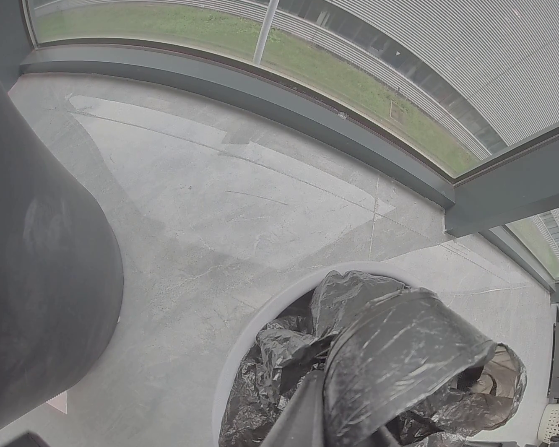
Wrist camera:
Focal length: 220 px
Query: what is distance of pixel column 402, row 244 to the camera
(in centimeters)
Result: 45.9 centimeters
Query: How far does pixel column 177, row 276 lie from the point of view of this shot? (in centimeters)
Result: 33.3 centimeters
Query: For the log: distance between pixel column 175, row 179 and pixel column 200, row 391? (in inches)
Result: 14.0 inches
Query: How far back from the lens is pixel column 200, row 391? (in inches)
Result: 11.0 inches
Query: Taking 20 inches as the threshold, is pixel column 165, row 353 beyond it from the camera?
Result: No
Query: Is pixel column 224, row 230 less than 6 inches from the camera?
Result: No
